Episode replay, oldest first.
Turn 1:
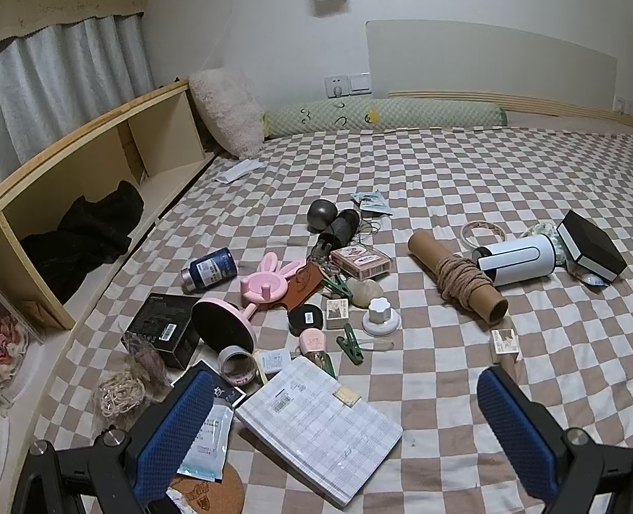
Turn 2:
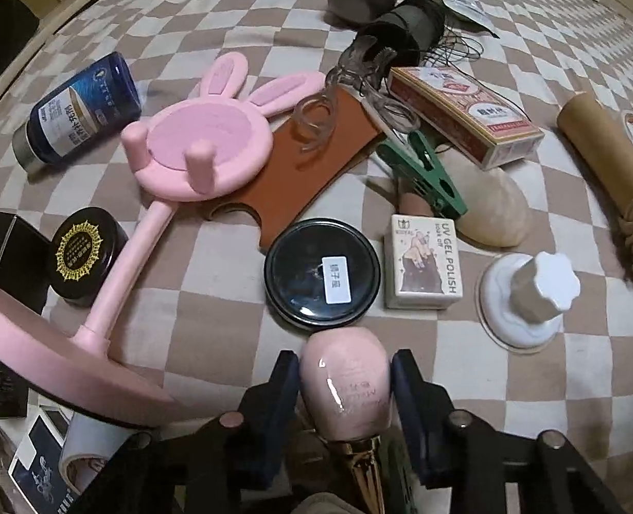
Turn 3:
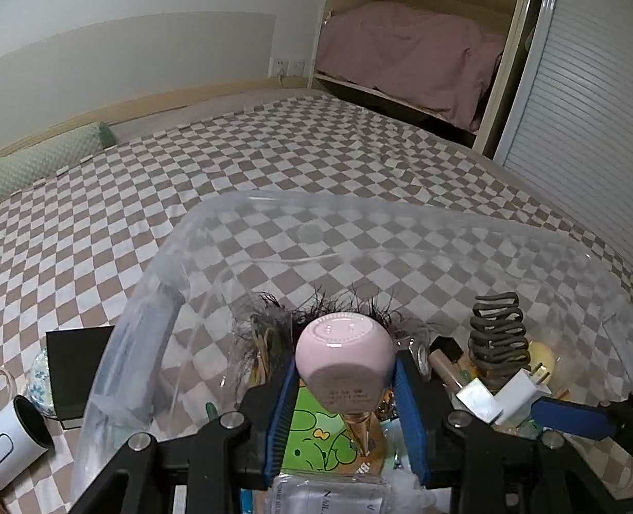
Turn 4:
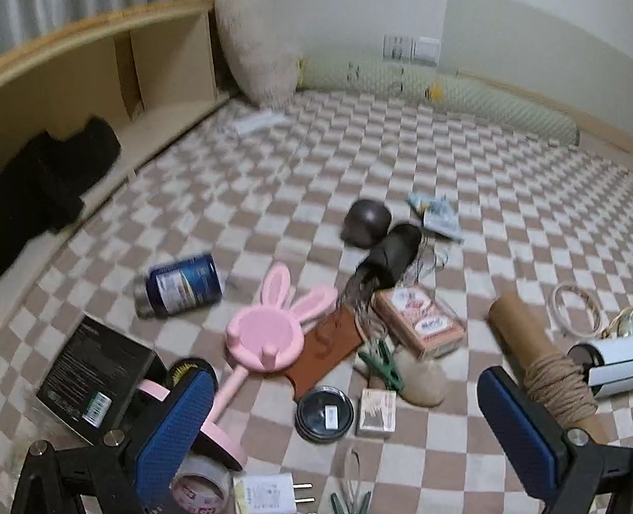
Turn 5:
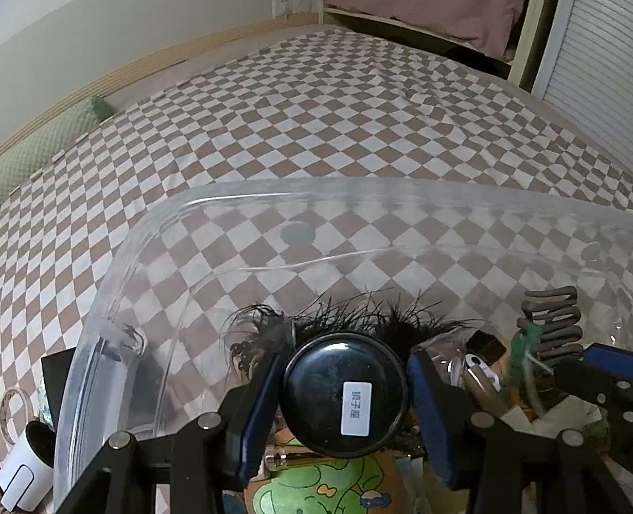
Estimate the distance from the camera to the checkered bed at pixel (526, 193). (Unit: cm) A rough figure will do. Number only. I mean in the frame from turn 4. 50
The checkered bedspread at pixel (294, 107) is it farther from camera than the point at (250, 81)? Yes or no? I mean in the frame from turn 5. no
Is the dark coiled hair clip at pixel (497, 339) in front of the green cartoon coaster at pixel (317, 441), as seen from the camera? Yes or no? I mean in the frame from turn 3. no
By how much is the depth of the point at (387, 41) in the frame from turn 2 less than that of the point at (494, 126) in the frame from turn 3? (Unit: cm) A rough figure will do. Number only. 64
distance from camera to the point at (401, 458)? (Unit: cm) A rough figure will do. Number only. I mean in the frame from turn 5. 17
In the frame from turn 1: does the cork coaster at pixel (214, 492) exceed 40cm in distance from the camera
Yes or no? no
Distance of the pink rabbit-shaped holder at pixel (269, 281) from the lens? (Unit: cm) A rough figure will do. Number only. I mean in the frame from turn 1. 49
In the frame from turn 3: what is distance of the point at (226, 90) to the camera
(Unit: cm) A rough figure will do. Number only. 106
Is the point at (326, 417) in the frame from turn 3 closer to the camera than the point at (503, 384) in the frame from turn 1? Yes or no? no
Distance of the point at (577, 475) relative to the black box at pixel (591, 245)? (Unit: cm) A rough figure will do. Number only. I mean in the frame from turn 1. 48
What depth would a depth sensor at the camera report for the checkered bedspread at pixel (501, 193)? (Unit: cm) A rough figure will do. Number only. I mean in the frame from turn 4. 49
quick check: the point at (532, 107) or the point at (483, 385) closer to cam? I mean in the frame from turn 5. point at (483, 385)
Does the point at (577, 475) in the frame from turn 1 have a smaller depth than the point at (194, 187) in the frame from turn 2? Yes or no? yes
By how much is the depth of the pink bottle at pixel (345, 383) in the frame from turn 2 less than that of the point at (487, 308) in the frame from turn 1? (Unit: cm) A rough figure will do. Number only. 24
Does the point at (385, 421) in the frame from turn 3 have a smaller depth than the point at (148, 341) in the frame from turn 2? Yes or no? no
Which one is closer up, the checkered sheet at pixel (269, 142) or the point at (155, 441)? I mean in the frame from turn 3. point at (155, 441)
